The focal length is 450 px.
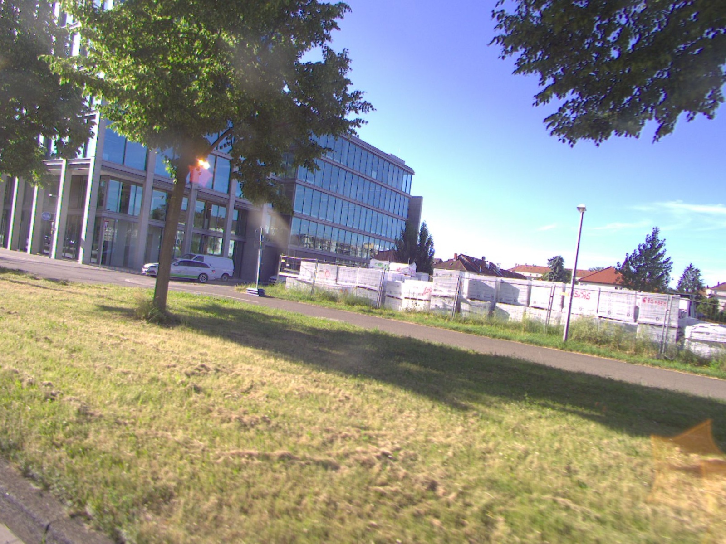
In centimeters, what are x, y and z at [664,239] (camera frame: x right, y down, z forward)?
(1898, -201, 2776)

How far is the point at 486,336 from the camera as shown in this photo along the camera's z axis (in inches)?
587

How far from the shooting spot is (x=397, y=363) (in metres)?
8.31

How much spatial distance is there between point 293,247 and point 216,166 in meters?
11.9

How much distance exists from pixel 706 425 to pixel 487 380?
326cm

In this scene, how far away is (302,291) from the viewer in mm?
21881

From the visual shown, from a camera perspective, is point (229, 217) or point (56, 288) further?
point (229, 217)

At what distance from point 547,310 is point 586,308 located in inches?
54.1

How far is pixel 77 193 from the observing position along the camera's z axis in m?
37.8

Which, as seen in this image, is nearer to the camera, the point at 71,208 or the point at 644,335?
the point at 644,335

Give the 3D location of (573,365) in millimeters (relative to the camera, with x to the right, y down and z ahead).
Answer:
(5310, 2270, 11119)

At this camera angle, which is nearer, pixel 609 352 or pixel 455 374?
pixel 455 374

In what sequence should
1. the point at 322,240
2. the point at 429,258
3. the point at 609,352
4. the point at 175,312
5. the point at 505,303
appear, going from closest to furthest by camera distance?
the point at 175,312
the point at 609,352
the point at 505,303
the point at 429,258
the point at 322,240

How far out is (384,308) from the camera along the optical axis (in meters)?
19.3

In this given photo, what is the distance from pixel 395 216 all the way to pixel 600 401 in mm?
57991

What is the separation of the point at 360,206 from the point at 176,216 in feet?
163

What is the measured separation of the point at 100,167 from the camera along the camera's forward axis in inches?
1310

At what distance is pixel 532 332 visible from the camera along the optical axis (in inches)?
623

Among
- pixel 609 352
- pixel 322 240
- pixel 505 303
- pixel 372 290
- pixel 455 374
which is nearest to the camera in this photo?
pixel 455 374

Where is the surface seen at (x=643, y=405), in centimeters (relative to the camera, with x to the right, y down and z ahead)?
(470, 216, 732)

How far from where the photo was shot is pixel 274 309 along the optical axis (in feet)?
46.8

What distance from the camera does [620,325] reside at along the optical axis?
14823 mm

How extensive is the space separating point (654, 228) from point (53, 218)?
4676 centimetres
